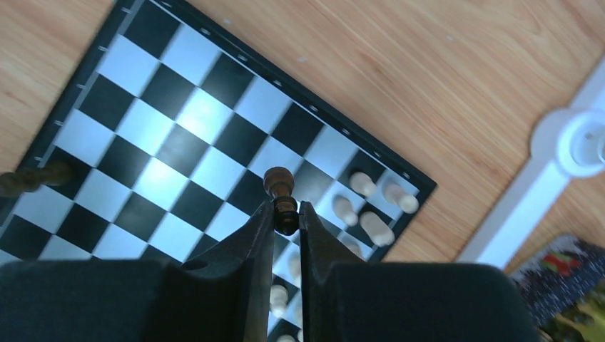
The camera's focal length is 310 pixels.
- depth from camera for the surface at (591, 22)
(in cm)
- About 26.2 cm.
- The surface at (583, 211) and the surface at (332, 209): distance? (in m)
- About 0.252 m.
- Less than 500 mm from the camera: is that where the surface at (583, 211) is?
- Yes.
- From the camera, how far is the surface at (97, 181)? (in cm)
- About 23.1 cm.
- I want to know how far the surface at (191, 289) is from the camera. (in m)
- About 0.043 m.
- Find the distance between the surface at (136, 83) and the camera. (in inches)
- About 8.7 in.
